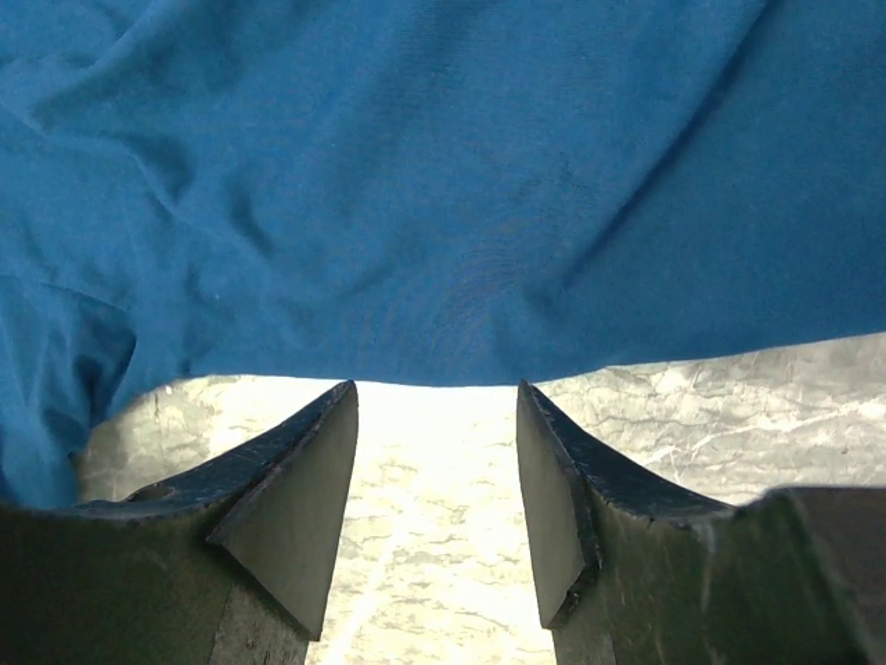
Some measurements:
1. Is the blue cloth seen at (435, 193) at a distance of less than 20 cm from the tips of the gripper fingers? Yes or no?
Yes.
